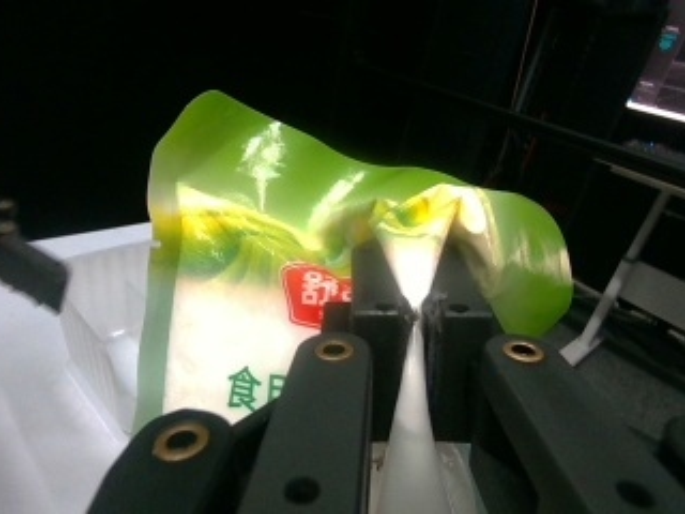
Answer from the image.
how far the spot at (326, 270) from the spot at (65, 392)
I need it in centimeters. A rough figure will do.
That's roughly 37 cm.
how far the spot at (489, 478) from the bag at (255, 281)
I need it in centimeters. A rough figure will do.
That's roughly 7 cm.
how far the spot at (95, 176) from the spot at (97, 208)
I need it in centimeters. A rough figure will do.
That's roughly 8 cm.
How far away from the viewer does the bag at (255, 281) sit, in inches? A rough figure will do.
Its depth is about 5 in.
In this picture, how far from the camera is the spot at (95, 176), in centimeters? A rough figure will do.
Roughly 107 cm.
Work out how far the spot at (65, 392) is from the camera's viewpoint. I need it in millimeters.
The spot at (65, 392) sits about 386 mm away.
